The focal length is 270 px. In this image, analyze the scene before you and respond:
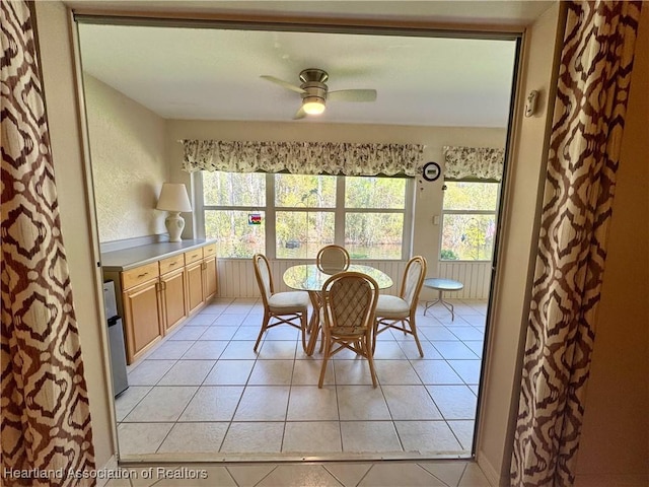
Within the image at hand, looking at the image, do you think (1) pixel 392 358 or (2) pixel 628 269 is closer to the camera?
(2) pixel 628 269

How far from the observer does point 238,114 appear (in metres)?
3.27

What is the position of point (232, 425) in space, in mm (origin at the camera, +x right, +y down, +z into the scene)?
(-548, 1087, 1630)

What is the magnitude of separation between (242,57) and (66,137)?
135 centimetres

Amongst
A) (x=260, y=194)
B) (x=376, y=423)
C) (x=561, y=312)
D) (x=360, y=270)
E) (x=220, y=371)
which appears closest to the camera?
(x=561, y=312)

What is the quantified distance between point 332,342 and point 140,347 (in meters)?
1.58

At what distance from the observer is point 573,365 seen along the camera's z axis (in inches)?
39.8

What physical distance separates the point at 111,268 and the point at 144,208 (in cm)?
135

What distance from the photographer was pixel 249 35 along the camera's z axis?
170 centimetres

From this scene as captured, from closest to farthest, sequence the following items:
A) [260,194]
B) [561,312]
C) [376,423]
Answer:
[561,312] → [376,423] → [260,194]

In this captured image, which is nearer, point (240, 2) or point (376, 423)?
point (240, 2)

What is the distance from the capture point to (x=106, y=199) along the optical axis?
2541mm

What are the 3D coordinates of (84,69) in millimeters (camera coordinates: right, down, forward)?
(-1970, -1428, 2242)

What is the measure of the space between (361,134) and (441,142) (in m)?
1.08

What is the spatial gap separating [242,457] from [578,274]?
171 cm

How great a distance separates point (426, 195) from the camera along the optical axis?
12.3ft

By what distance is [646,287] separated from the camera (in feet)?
3.50

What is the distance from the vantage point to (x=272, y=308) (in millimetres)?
2406

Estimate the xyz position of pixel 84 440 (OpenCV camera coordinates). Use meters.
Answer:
(-0.95, 0.78, 1.08)

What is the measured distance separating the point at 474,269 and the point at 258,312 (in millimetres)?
3051

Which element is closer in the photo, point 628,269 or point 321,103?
point 628,269

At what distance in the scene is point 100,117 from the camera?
97.3 inches

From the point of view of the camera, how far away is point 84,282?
3.83ft
